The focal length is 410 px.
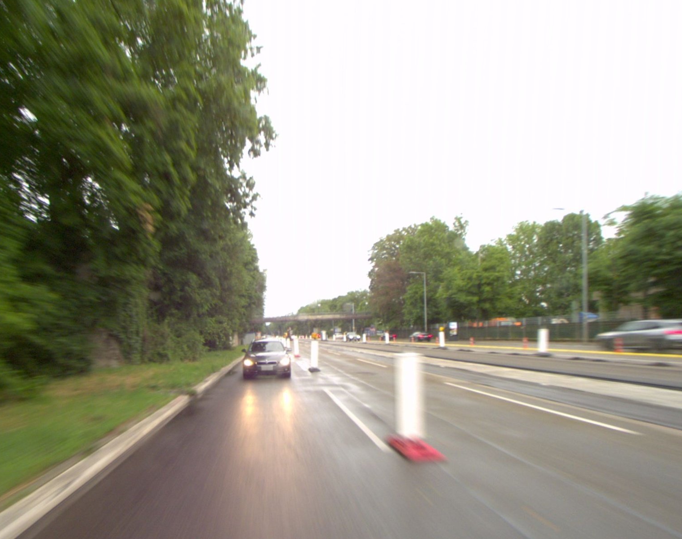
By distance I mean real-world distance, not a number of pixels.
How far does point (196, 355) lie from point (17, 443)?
1563cm

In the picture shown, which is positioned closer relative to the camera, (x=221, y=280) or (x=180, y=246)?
(x=180, y=246)

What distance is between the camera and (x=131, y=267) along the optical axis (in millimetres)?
12673

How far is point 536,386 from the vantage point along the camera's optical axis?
10745 millimetres

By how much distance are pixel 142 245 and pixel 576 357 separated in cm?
1650

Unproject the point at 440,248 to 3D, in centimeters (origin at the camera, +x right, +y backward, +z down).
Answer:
(1502, -7119, -287)

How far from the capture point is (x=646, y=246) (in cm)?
3343

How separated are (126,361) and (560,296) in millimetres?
87100

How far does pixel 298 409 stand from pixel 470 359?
13.0 metres

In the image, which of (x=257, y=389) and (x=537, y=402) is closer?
(x=537, y=402)

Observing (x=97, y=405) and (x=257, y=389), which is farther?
(x=257, y=389)

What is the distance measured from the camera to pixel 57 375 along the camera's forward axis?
9.63 m

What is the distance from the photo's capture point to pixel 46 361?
9.71 metres

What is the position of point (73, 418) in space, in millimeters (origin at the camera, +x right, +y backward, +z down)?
(-4957, -6521, 2695)

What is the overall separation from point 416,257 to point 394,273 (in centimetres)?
1086

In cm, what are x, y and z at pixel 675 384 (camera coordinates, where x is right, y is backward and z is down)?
(721, -1018, 264)

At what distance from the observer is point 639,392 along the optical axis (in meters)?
9.72

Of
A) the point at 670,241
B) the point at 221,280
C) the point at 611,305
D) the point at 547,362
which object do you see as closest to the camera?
the point at 547,362

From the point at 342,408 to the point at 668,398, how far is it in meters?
6.37

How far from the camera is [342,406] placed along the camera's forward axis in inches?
327

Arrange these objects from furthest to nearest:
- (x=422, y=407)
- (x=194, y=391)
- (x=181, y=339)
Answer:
(x=181, y=339) > (x=194, y=391) > (x=422, y=407)

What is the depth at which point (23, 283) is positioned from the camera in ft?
31.5

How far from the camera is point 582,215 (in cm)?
8575
